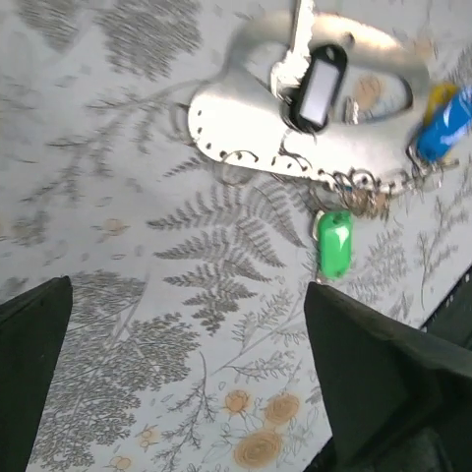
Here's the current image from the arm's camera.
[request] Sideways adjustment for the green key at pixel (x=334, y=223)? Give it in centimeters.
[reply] 8.9 cm right
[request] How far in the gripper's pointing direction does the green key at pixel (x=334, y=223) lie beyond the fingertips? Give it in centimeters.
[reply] 9.3 cm
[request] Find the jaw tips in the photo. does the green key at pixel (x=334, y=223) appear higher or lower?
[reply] Higher
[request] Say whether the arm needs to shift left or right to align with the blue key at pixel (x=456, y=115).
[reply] Right
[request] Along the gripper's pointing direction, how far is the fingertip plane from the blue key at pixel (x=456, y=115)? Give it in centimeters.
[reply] 12.9 cm
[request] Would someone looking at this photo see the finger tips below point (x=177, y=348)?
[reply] No
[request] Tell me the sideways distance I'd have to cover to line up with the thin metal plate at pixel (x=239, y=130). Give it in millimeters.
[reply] 27 mm right
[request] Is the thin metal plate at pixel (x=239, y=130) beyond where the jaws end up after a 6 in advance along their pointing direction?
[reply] No
